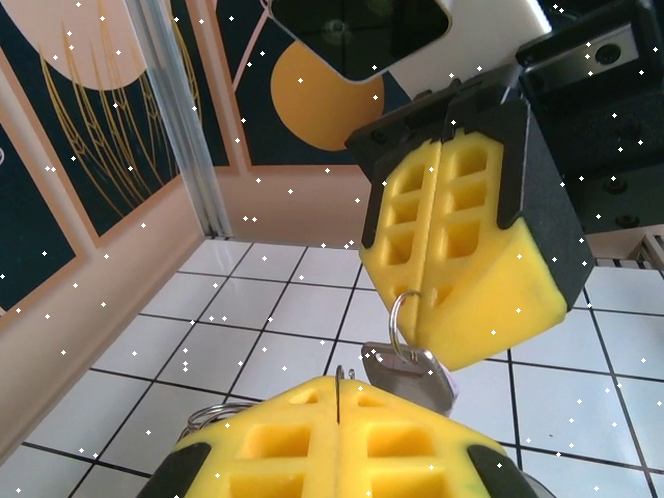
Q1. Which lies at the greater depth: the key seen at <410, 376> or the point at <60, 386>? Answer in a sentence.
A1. In terms of distance to the camera, between the key seen at <410, 376> and the point at <60, 386> the larger belongs to the point at <60, 386>.

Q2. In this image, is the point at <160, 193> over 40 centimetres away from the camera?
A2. Yes.

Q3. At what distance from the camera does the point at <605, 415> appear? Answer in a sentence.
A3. Along the camera's viewing axis, the point at <605, 415> is 39.0 centimetres out.

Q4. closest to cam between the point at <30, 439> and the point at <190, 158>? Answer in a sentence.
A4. Of the point at <30, 439> and the point at <190, 158>, the shallower in depth is the point at <30, 439>.

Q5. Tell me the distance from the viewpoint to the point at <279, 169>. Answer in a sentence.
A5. The z-distance from the camera to the point at <279, 169> is 71.4 centimetres.

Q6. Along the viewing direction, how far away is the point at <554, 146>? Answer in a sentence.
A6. The range from the camera to the point at <554, 146> is 13.4 centimetres.

